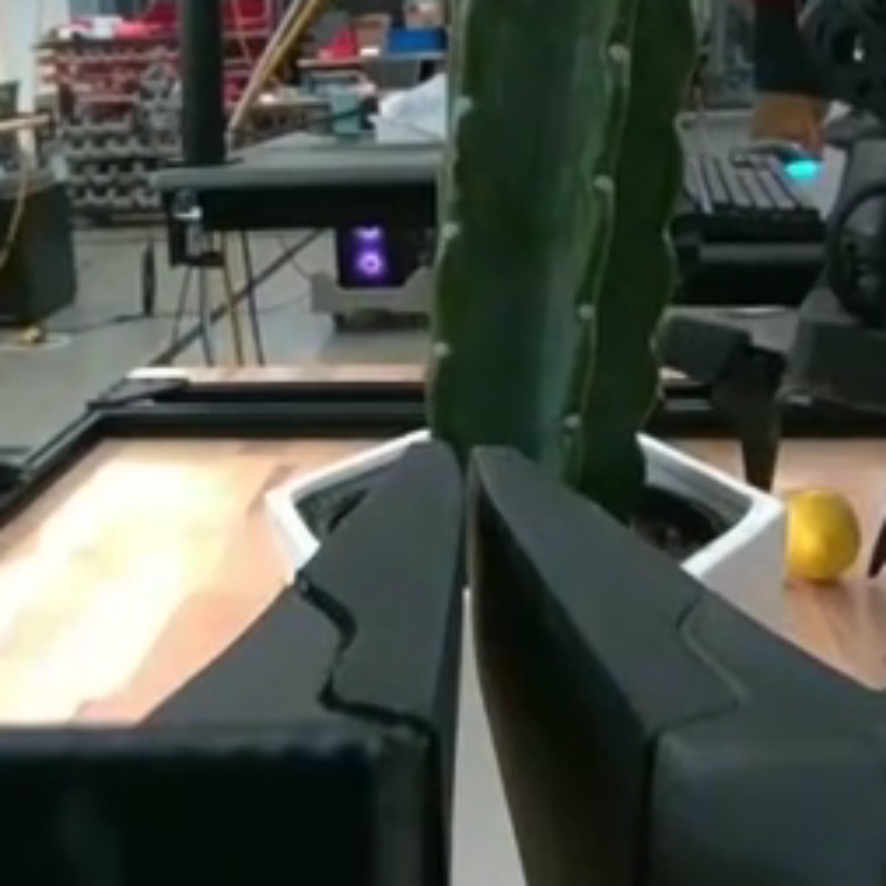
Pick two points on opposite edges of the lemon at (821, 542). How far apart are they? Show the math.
Physical span: about 4.9 cm
Opposite edges: (821, 488), (821, 583)
Apparent span = 583 - 488 = 95 px
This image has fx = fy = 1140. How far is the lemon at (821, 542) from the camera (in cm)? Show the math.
Depth = focal length * physical span / apparent span = 1140 * 4.9 / 95 = 58.8 cm
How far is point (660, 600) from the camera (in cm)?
7.3
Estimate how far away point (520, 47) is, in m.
0.278
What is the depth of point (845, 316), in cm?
52.0
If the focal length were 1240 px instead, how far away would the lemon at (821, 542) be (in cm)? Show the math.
Depth = focal length * physical span / apparent span = 1240 * 4.9 / 95 = 64.0 cm
